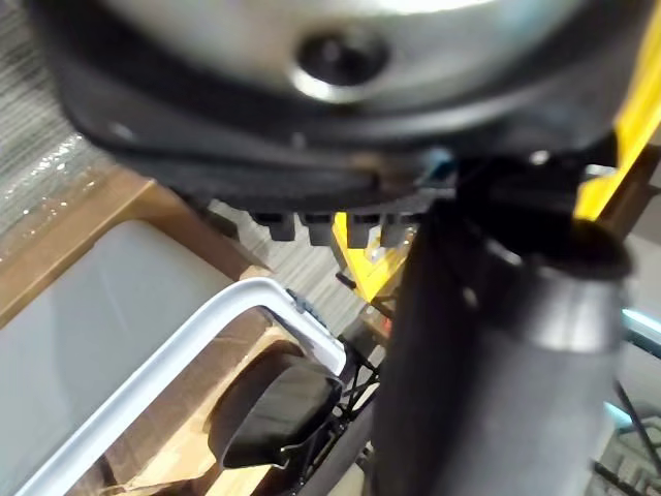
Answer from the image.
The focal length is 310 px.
The camera sees point (190, 339) at a depth of 32.2 cm.
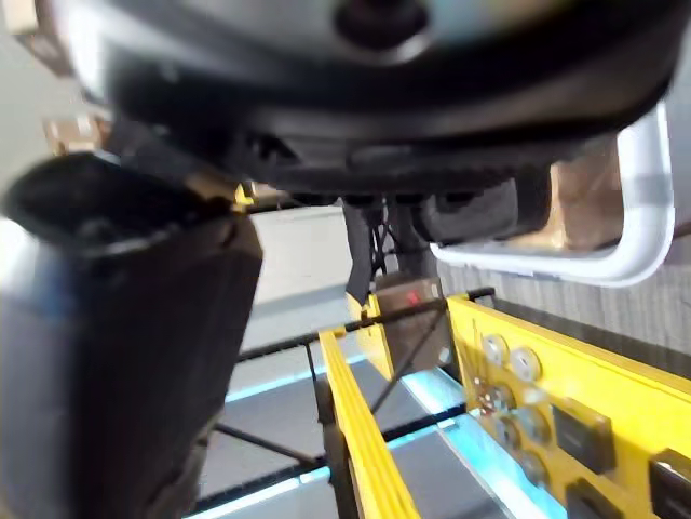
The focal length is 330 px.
The camera sees point (286, 140) at a depth of 5.5 cm.
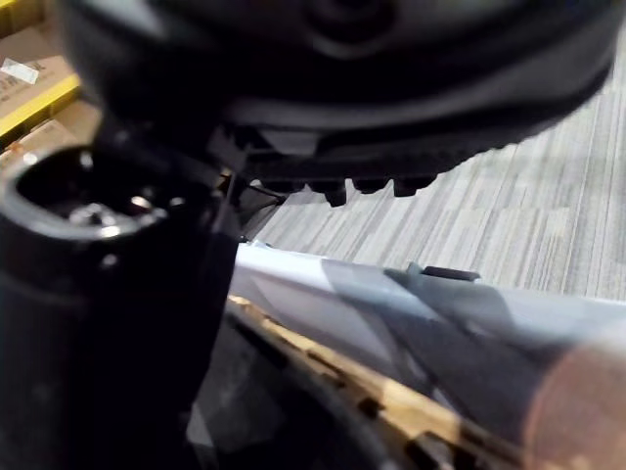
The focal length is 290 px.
The camera sees point (317, 381) at a depth of 7.5 cm.
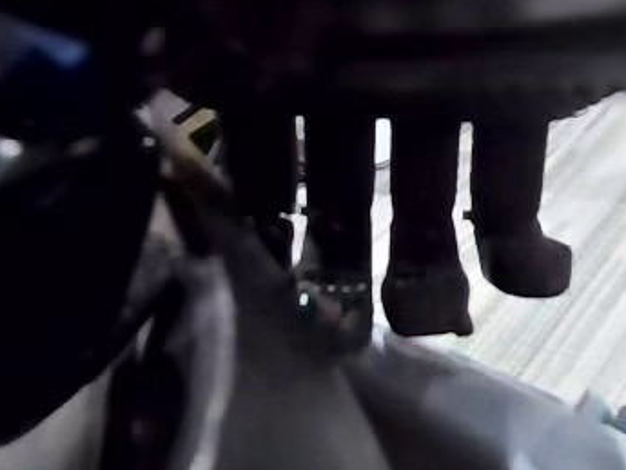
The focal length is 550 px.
The camera sees point (191, 327) at a depth of 6.6 cm.
